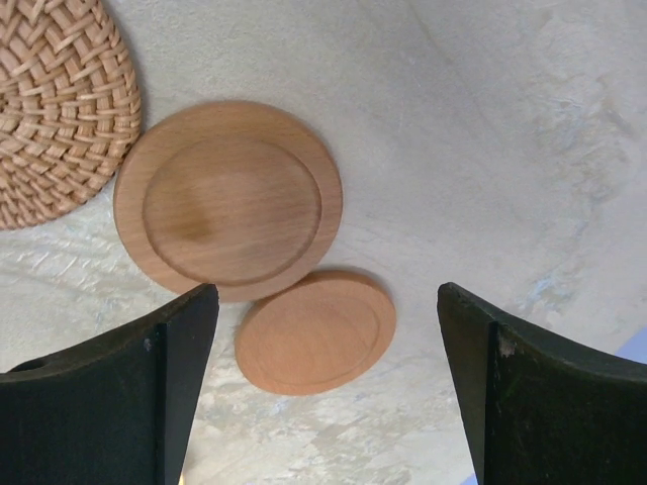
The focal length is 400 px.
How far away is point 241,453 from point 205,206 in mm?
195

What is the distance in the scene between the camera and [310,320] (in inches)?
8.15

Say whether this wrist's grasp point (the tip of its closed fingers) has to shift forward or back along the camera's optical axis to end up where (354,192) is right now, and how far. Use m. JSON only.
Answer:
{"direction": "forward", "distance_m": 0.027}

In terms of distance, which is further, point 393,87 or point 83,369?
point 393,87

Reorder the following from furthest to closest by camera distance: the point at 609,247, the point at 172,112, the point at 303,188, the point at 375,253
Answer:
the point at 609,247 → the point at 375,253 → the point at 303,188 → the point at 172,112

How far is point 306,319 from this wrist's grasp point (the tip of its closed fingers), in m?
0.061

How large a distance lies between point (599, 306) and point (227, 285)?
0.894 feet

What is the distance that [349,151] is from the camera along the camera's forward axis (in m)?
0.164

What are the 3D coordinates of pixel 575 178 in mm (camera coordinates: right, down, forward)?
(131, -37, 210)

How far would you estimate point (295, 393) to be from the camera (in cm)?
23.7

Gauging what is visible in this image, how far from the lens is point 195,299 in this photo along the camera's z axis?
124mm

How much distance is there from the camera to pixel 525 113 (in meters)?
0.178

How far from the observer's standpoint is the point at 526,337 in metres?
0.090

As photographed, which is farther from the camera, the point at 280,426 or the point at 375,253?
the point at 280,426

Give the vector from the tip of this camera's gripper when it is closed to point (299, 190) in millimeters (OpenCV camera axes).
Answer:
(-11, -39, 12)

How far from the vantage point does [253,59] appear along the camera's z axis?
135 mm

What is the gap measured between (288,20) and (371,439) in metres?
0.291

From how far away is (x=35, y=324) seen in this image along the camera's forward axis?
0.169m

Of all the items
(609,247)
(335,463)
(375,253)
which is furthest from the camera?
(335,463)

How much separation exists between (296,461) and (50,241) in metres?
0.234

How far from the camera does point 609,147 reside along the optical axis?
0.204 metres

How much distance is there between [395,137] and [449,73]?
0.106 ft

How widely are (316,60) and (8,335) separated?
172mm

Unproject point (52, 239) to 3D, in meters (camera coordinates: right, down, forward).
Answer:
(-0.107, -0.003, 0.150)

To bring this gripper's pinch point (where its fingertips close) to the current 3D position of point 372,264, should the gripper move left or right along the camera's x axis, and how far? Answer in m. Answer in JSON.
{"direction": "right", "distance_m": 0.023}

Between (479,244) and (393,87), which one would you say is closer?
(393,87)

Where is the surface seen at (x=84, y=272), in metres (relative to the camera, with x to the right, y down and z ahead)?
(-0.101, 0.010, 0.162)
